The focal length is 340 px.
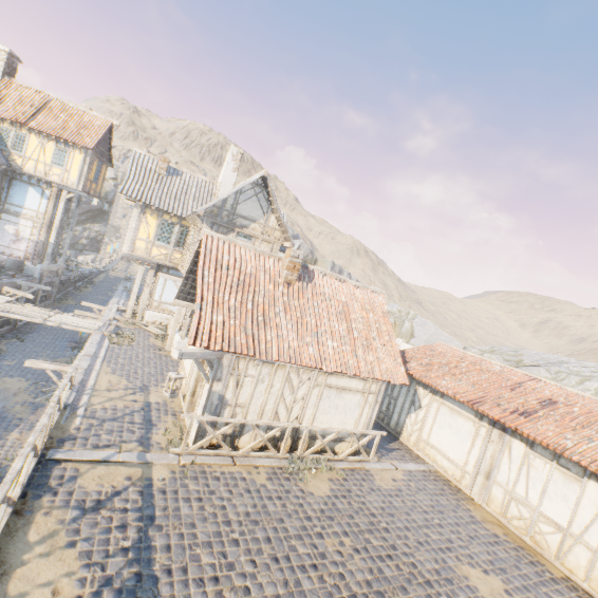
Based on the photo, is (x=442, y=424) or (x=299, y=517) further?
(x=442, y=424)

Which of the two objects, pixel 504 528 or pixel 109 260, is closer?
pixel 504 528

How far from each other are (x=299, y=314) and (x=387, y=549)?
670 cm

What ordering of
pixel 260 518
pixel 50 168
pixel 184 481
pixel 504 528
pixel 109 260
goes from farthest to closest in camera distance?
pixel 109 260, pixel 50 168, pixel 504 528, pixel 184 481, pixel 260 518

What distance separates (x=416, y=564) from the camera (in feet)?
24.5

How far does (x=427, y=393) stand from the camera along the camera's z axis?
1402 cm

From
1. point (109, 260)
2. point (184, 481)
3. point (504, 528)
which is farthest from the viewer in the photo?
point (109, 260)

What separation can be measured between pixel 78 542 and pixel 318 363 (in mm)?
6706

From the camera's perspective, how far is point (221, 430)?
9240 mm

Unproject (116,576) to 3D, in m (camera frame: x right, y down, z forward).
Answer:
(-2.87, 4.40, 5.37)

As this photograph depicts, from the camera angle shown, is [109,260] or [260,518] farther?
[109,260]

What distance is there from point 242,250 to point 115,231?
54207mm

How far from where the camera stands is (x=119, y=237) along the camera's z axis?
57.4 m

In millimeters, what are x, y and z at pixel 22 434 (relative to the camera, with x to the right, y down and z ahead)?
(-10429, 5164, 13061)

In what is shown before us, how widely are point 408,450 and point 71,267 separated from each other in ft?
103

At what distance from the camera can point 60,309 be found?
2819 centimetres

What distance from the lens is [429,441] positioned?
13375 mm

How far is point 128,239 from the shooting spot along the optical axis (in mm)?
19435

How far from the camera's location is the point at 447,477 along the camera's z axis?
40.2ft

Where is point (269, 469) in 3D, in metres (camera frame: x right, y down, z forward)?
(-0.81, 4.85, 9.53)

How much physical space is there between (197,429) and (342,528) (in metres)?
4.47

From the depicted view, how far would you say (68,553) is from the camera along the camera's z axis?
5.53m

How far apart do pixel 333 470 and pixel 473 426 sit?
18.0ft
